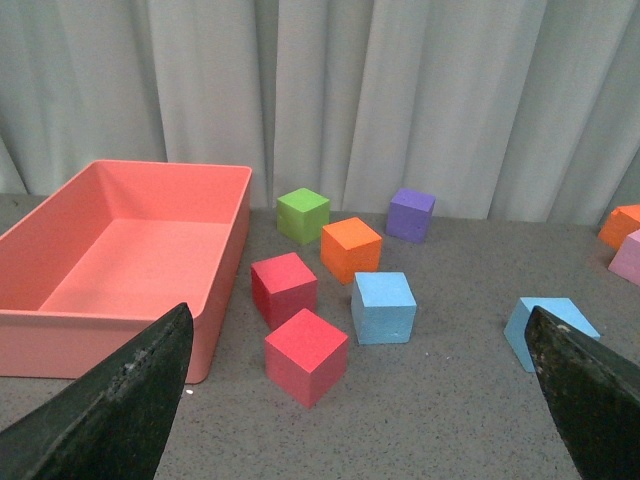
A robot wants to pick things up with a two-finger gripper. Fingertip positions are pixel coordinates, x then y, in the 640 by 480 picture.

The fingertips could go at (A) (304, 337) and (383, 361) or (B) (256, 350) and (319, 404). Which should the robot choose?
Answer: B

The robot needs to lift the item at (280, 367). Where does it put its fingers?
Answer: [[263, 351], [350, 361]]

